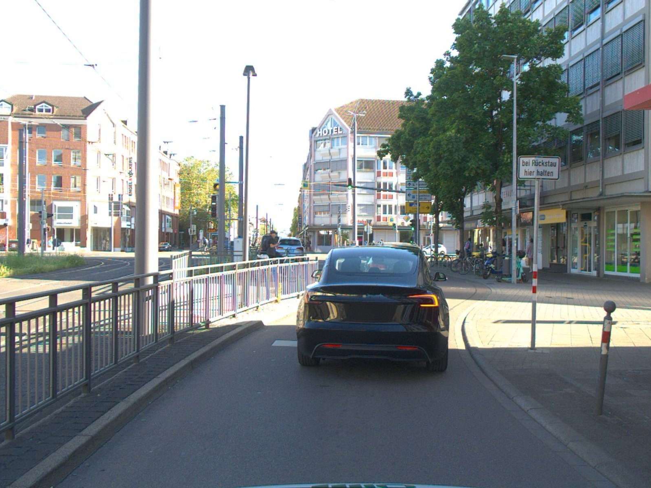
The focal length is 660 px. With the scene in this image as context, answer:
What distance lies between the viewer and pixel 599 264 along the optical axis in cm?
2916

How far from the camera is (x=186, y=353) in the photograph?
811cm

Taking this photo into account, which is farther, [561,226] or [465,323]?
[561,226]

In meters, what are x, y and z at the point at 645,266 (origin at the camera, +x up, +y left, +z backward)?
(-0.86, -12.49, -25.54)

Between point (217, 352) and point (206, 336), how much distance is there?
27.1 inches

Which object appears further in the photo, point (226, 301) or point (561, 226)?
point (561, 226)

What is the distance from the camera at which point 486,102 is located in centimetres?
2839

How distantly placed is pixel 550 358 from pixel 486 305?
7357 mm

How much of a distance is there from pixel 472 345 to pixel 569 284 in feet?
53.9

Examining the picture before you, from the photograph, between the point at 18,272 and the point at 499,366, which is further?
the point at 18,272

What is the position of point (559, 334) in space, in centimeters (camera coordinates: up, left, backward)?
(-143, -389, -1089)

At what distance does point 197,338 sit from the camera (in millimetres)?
9244

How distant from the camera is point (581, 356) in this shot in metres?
8.86

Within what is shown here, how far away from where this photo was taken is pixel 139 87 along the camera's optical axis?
9.67 m

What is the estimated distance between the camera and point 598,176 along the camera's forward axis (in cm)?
2973

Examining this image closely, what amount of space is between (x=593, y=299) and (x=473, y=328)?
8223mm

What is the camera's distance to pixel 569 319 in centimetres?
1313

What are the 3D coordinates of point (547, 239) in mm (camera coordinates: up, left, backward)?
(221, -12317, -36321)

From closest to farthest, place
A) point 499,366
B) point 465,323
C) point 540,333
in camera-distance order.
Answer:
point 499,366
point 540,333
point 465,323

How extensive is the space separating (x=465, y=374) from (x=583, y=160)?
26.2m

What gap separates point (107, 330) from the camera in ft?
20.9

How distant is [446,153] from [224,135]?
9279mm

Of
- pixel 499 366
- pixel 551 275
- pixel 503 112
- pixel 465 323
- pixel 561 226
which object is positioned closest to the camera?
pixel 499 366
